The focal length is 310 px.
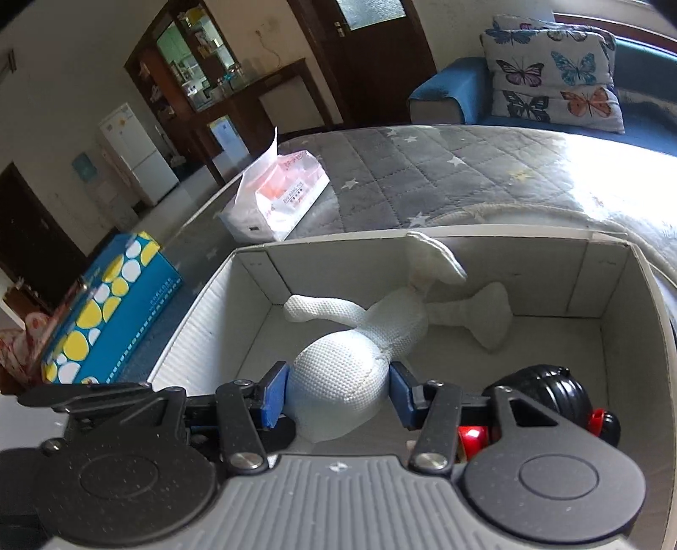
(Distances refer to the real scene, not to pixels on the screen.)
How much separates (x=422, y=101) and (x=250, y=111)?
1970 millimetres

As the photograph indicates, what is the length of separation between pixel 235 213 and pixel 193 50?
338.7 centimetres

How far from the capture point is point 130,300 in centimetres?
31.8

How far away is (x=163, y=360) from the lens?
0.601ft

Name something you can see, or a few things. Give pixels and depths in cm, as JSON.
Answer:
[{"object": "blue dotted tissue box", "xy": [110, 309], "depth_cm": 29.5}, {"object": "soft tissue pack", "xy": [279, 199], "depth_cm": 34.0}, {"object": "white knitted soft toy", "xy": [380, 326], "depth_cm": 14.8}, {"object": "open white cardboard box", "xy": [203, 330], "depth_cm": 21.3}]

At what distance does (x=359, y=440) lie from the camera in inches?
6.88

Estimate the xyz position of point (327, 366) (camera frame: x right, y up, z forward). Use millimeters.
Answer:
(-4, -31, 127)

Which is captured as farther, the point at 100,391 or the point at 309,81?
the point at 309,81

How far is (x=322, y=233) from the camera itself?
335 millimetres

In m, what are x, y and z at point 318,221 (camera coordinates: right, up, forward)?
(-0.021, 0.080, 0.353)

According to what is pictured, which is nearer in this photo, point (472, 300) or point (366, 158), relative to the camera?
point (472, 300)

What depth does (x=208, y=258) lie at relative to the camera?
15.83 inches

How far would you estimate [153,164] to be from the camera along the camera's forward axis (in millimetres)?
3159

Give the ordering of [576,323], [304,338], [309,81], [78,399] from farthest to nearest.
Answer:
[309,81] → [304,338] → [576,323] → [78,399]

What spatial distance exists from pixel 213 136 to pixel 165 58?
138.2 cm

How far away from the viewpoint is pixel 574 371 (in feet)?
0.480

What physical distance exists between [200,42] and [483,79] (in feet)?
9.201

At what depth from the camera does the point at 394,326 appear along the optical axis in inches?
5.87
